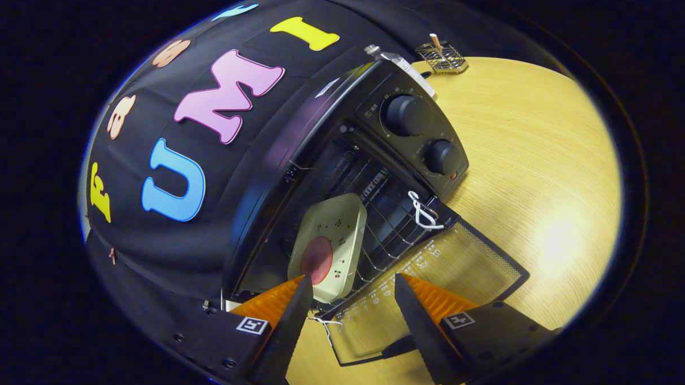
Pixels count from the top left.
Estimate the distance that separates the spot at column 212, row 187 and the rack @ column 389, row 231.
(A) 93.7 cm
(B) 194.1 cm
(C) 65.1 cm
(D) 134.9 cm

C

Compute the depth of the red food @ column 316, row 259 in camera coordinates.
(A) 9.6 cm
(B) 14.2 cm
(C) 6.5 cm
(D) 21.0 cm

D

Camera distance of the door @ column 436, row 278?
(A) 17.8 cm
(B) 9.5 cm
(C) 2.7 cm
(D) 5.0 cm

A

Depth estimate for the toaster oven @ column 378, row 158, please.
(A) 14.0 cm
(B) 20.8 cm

A

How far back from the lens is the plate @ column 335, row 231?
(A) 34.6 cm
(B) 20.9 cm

B

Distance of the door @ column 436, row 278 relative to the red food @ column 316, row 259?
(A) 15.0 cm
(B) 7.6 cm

A

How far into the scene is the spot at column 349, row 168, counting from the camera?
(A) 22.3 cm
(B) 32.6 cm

B

